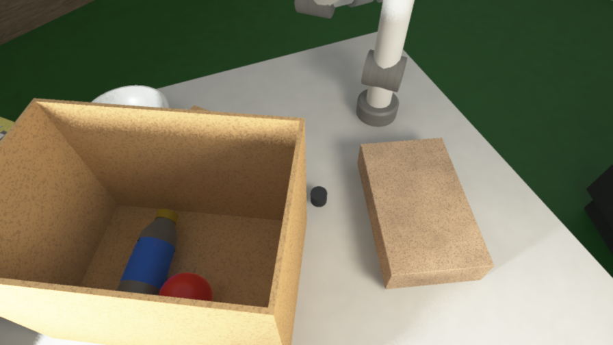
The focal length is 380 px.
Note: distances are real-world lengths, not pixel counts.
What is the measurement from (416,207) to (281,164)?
0.204 meters

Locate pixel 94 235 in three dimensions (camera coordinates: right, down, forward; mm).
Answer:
(-300, 89, 531)

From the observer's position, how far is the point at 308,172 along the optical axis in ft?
2.042

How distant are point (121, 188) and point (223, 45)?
1.811 m

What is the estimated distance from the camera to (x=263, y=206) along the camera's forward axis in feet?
1.765

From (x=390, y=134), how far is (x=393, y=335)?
338 millimetres

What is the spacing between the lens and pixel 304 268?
1.719 ft

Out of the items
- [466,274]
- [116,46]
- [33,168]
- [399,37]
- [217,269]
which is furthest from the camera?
[116,46]

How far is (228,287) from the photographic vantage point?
0.506 m

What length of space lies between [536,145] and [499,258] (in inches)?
56.16

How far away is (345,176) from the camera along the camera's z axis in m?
0.617

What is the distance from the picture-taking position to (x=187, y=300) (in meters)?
0.281

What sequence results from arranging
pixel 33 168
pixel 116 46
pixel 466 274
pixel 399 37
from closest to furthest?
pixel 33 168, pixel 466 274, pixel 399 37, pixel 116 46

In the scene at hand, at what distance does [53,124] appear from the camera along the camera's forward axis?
43.9 centimetres

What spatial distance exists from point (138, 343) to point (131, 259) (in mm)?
102

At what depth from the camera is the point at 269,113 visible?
2.306 ft

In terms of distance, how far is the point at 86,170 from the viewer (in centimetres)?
50.4

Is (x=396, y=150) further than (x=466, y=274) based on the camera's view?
Yes

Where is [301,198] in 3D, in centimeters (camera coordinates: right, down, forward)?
(-0.6, 3.0, 43.2)

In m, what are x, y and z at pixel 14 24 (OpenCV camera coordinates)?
(-1.712, -0.867, 2.199)

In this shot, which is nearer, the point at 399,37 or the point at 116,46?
the point at 399,37

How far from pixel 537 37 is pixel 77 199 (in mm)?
2494
